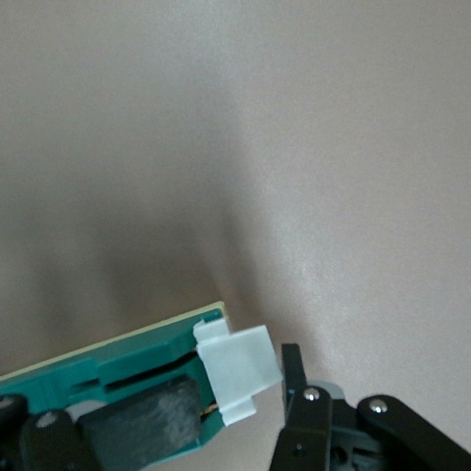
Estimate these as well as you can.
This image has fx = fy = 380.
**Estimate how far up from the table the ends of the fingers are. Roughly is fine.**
I'd estimate 20 mm.

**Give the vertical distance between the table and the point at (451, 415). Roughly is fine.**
It's 0 mm up.

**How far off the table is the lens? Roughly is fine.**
The camera is at 186 mm.

